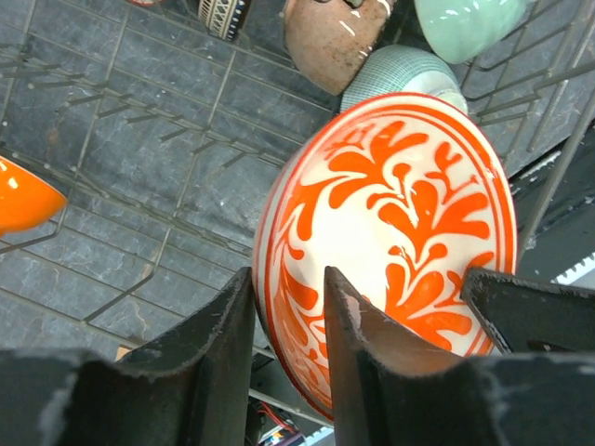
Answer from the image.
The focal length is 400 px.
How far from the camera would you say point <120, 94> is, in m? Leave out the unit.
0.425
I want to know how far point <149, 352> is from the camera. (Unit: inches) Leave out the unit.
2.9
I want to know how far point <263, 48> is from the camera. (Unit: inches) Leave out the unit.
16.1
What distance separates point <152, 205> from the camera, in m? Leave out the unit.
0.444
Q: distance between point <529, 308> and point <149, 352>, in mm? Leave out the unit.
138
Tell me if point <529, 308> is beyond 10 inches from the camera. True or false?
false
